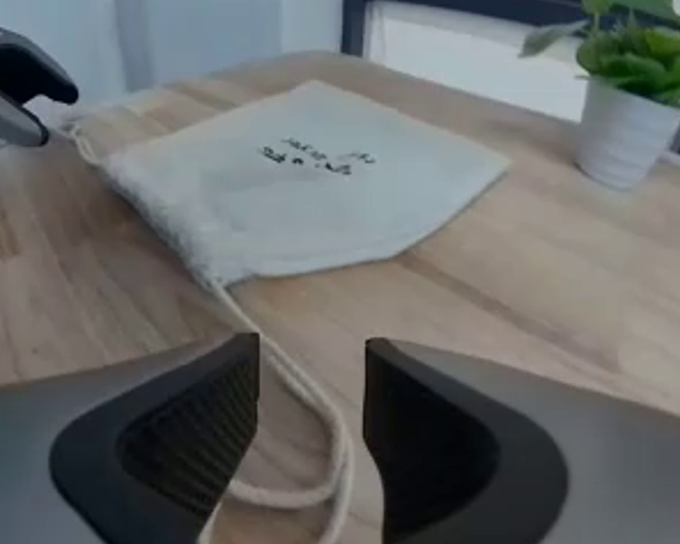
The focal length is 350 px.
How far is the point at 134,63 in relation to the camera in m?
0.994

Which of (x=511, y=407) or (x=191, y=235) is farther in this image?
(x=191, y=235)

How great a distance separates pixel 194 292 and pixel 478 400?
160mm

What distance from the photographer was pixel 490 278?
0.692ft

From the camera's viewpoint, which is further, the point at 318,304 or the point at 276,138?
the point at 276,138

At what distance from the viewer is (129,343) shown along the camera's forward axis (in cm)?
16.5

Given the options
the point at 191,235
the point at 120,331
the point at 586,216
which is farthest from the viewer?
the point at 586,216

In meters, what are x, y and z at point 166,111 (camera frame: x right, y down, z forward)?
(-0.212, -0.185, 0.358)

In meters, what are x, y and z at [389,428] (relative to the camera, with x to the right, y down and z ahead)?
(0.015, 0.048, 0.107)

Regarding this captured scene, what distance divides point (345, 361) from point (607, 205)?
0.280m

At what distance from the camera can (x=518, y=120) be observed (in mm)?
401

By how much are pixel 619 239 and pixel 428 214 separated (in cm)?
16.2

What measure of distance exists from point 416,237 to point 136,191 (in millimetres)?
204

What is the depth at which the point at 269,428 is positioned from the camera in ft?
0.484

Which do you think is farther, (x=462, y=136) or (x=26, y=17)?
(x=26, y=17)

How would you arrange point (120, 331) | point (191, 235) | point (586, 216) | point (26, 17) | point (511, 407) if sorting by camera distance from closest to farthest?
point (511, 407), point (120, 331), point (191, 235), point (586, 216), point (26, 17)

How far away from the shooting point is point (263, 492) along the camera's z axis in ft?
0.426

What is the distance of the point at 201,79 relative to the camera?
44.6cm

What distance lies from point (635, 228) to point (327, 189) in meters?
0.267

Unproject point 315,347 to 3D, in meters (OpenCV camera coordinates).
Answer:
(-0.012, 0.037, 0.175)

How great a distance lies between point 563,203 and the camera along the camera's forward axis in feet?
0.894

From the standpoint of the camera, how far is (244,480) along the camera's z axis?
0.132 meters

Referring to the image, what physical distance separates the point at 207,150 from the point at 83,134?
17.3 centimetres
